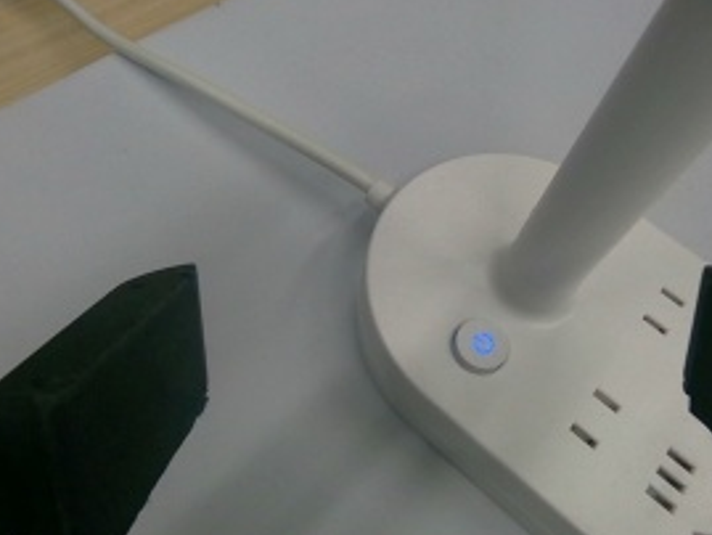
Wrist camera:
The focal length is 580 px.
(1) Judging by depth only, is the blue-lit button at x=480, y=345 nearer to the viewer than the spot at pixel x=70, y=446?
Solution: no
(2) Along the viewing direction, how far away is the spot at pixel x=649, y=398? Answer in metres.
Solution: 0.157 m from the camera.
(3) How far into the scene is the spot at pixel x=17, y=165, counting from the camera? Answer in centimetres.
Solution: It's 21.0 cm away.
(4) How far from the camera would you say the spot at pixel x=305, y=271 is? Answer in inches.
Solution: Somewhere near 7.9 in.
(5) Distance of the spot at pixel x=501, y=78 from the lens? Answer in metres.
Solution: About 0.253 m from the camera.
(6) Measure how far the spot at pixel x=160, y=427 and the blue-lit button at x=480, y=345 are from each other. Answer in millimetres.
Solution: roughly 97 mm
